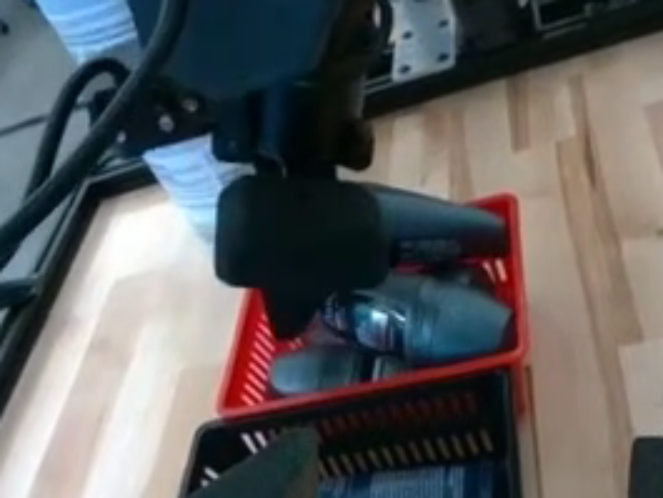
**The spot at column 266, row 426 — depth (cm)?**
The spot at column 266, row 426 sits about 38.6 cm away.

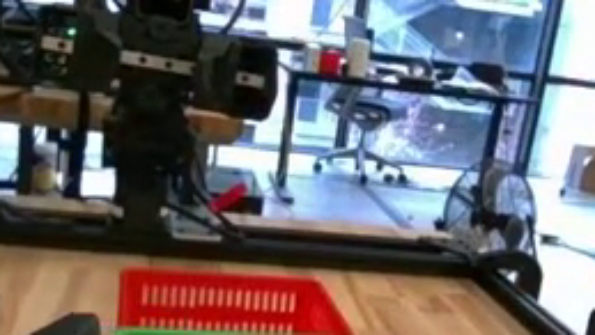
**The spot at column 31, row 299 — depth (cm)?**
The spot at column 31, row 299 sits about 61.7 cm away.

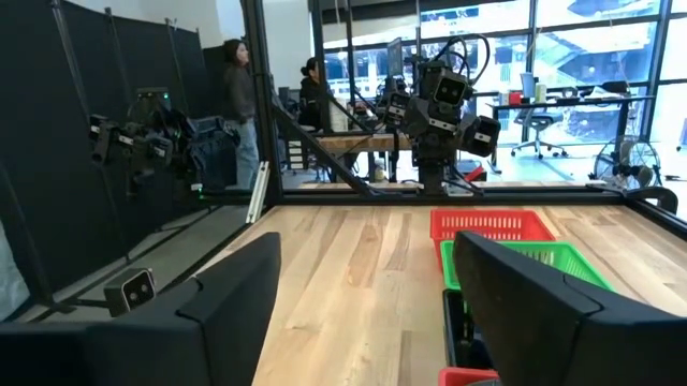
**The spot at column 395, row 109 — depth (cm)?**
The spot at column 395, row 109 sits about 58.9 cm away.

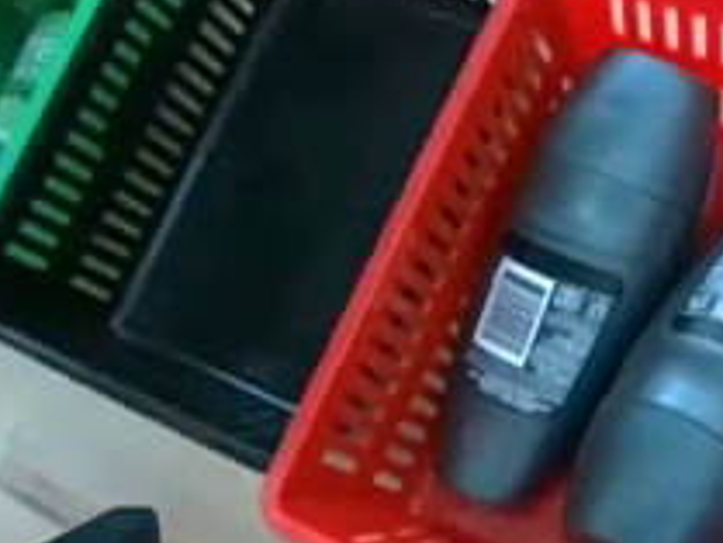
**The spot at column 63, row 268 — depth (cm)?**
The spot at column 63, row 268 sits about 32.7 cm away.

